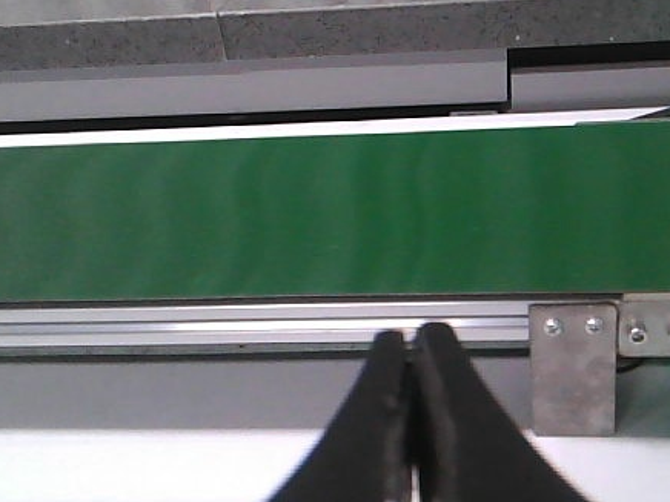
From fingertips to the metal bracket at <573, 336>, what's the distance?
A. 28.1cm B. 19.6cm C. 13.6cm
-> B
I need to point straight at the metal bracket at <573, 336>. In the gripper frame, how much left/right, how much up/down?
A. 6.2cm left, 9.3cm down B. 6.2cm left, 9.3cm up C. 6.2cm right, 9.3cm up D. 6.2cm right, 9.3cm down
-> D
